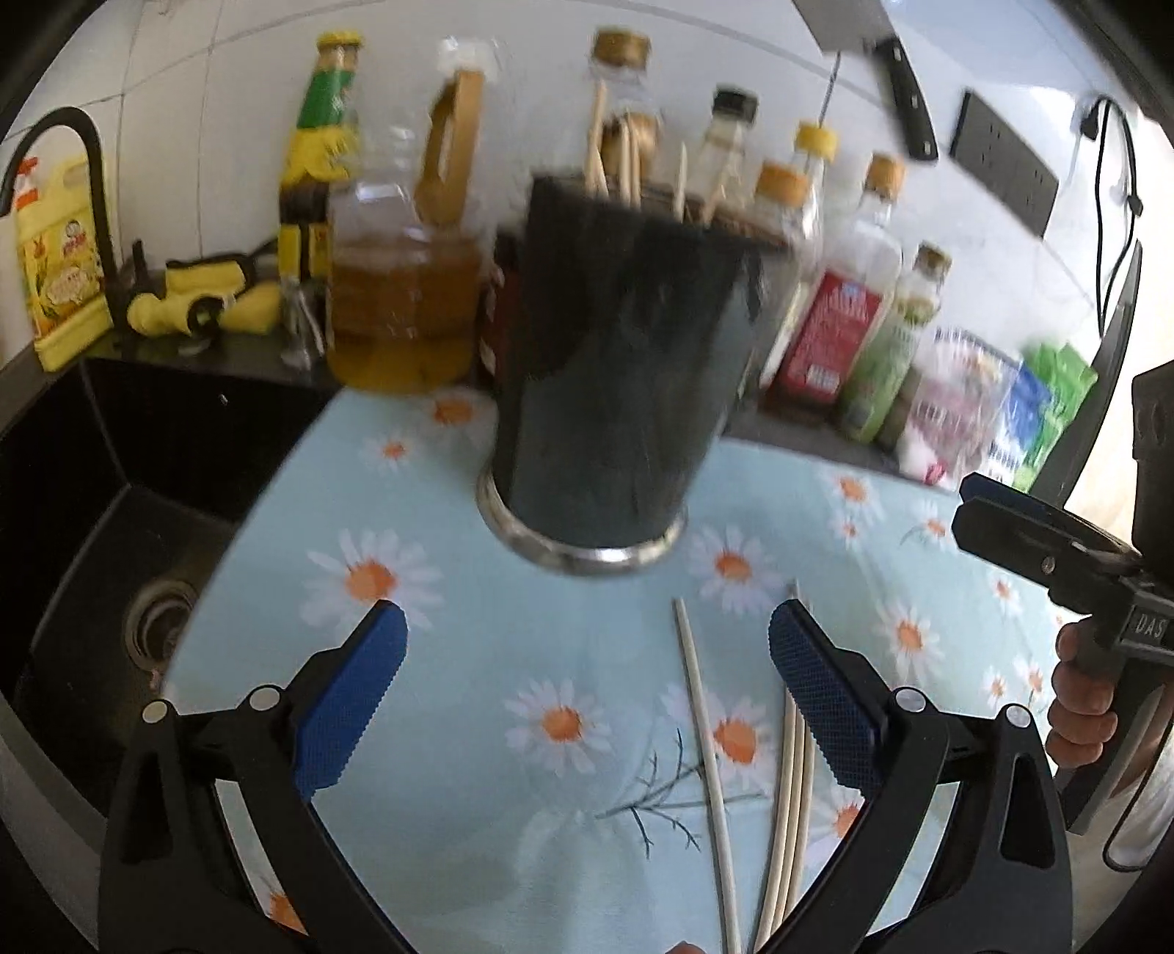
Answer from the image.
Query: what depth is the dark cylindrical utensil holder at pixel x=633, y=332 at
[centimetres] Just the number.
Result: 14.0
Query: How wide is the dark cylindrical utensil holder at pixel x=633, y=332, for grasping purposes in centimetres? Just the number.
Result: 8.8
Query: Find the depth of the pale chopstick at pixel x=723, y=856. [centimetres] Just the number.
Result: 11.9
